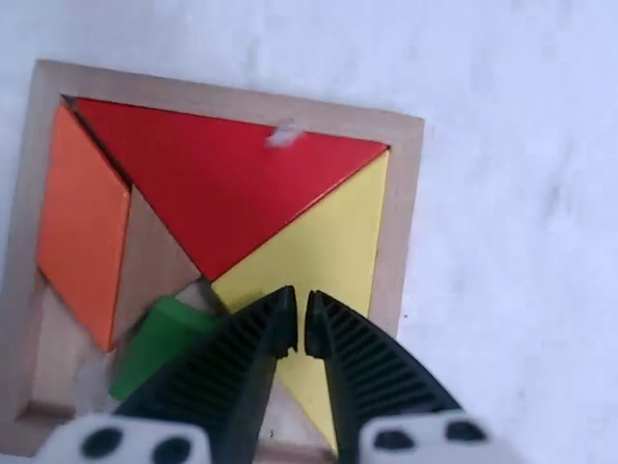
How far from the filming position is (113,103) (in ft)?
0.410

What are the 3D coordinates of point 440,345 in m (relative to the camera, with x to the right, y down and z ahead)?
(0.039, 0.036, 0.139)

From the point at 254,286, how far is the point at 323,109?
0.183 ft

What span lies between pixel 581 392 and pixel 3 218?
189mm

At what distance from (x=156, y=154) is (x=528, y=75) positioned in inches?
4.51

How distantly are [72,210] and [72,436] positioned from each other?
0.244 ft

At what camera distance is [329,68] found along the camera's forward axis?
0.133 m

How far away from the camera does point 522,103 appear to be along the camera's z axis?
0.443ft

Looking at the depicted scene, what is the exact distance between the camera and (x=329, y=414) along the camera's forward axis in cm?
13.1

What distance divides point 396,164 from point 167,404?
87 mm

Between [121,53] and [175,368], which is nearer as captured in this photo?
[175,368]

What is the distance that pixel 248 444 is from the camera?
0.308 ft

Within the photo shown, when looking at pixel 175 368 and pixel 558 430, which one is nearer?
pixel 175 368

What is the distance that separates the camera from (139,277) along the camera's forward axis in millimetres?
128

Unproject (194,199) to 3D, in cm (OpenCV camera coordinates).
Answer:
(-3.6, -1.0, 12.7)

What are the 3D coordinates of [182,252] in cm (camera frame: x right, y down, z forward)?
(-4.0, 0.6, 12.8)

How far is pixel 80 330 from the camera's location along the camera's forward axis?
0.134m

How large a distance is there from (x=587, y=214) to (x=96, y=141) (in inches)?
5.95

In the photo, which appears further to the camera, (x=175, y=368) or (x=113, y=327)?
(x=113, y=327)

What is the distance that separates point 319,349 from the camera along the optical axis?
0.110m

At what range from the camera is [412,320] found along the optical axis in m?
0.138
